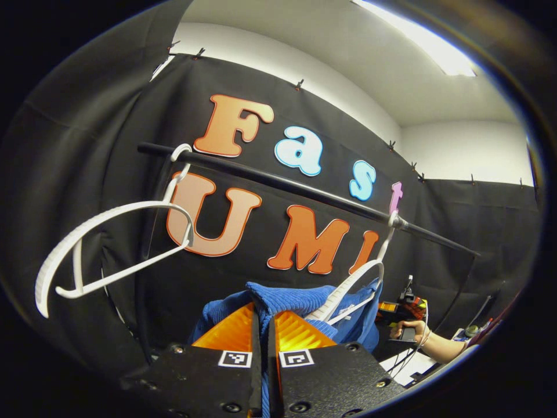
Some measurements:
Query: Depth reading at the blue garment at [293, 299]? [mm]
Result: 125
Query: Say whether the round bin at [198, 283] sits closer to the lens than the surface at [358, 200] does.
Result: Not in frame.
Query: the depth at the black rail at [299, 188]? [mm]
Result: 240
